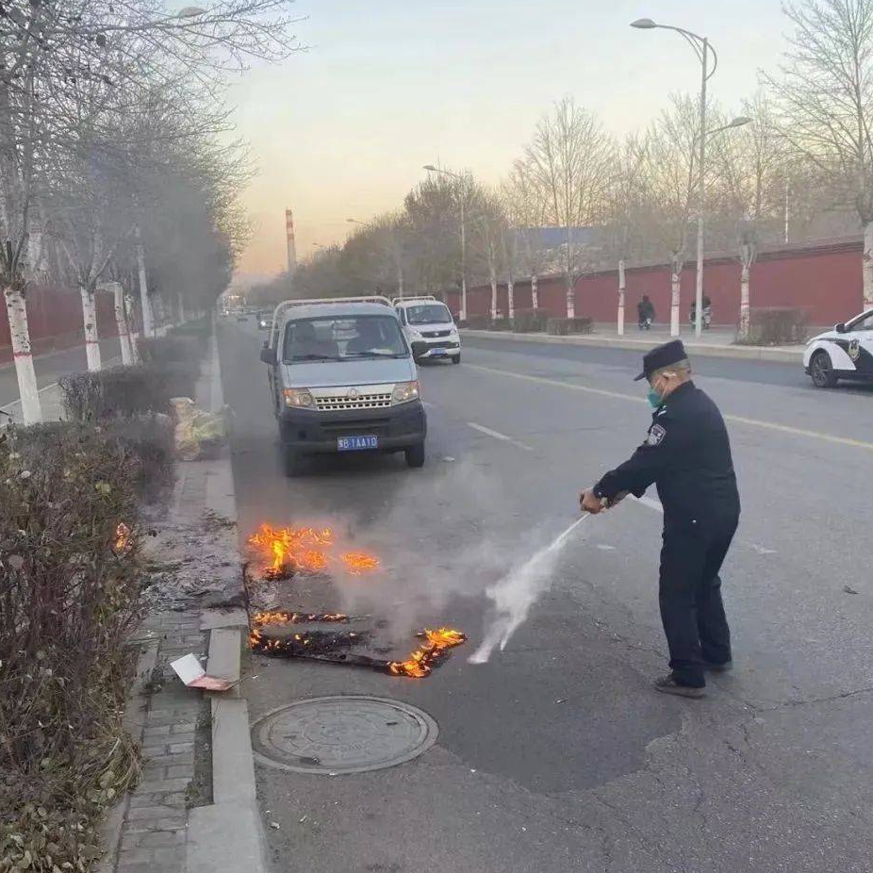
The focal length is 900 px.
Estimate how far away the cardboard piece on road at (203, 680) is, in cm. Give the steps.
Edges: (177, 659), (221, 692)
Physical size: about 27.8 cm
Size in pixels = sqrt((221 - 177)^2 + (692 - 659)^2) = 55 px
Distance from the camera = focal length * physical size / size in pixels = 900 * 27.8 / 55 = 454.9 cm
